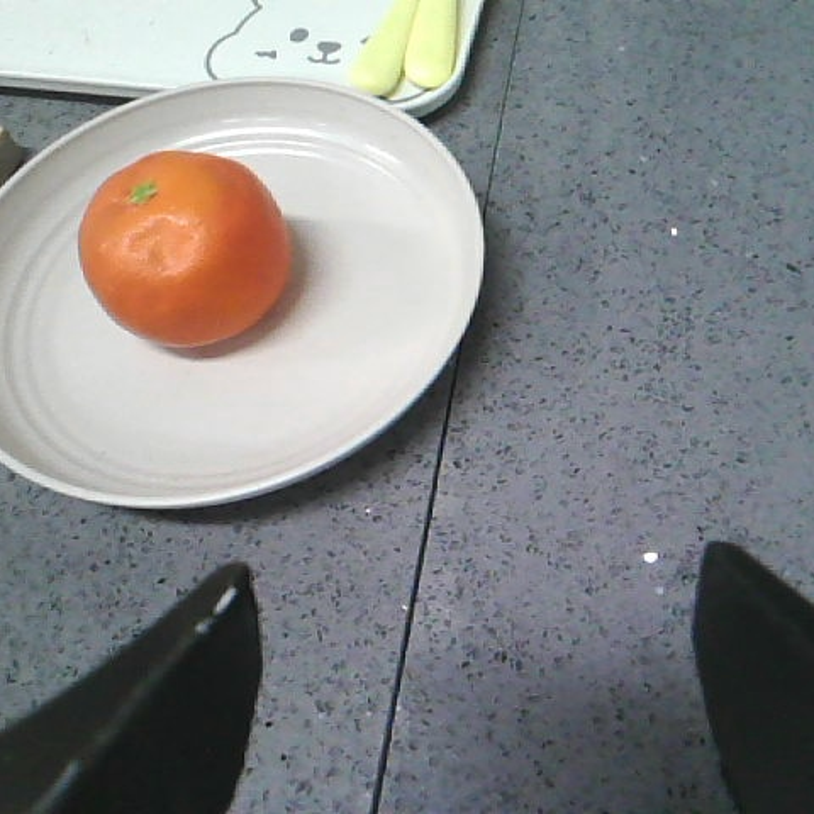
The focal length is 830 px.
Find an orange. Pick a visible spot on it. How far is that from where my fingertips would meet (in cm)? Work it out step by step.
Where the fingertips would meet: at (485, 614), depth ≈ 11.7 cm
Orange: at (187, 253), depth ≈ 27.5 cm
Forward = object depth − fingertip depth = 27.5 − 11.7 = 15.8 cm
Right of the fingertips ≈ -9.7 cm
Down from the fingertips ≈ -7.6 cm
Total distance = √(forward² + right² + down²) = √(15.8² + (-9.7)² + (-7.6)²) = 20.0 cm
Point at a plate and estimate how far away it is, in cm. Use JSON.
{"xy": [107, 416], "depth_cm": 30.2}
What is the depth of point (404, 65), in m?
0.390
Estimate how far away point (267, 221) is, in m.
0.296
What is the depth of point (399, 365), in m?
0.302
